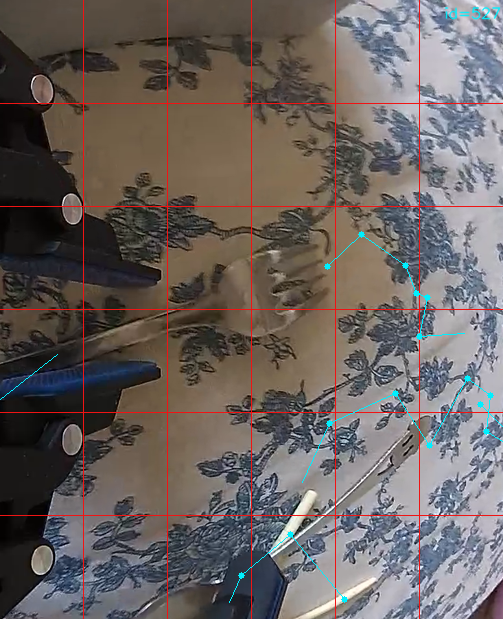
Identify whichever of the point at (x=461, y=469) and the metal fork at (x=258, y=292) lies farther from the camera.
the point at (x=461, y=469)
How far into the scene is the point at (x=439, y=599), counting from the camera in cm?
about 25.2 cm
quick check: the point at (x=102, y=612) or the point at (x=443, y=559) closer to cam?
the point at (x=102, y=612)
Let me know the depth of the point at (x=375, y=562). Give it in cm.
about 19.9 cm
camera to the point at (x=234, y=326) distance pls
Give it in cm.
about 13.3 cm
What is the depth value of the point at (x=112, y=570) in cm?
about 12.6 cm
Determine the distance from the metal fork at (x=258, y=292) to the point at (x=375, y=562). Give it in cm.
about 18.7 cm
